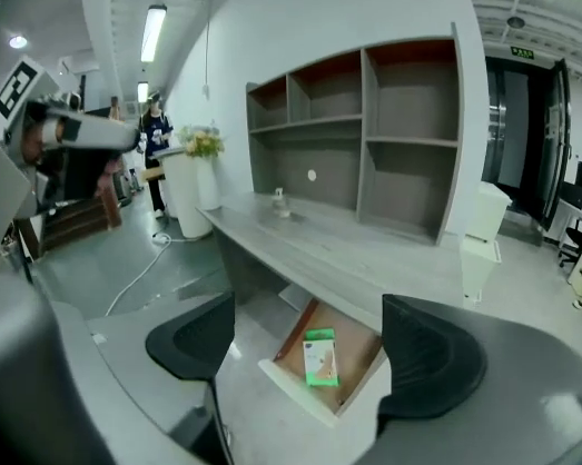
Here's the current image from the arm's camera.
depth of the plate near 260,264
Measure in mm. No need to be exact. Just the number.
Not in this picture
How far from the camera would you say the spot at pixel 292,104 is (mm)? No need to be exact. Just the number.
532
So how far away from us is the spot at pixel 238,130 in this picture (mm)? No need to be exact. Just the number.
1046
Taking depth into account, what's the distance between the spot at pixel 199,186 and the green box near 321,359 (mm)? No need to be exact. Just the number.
756
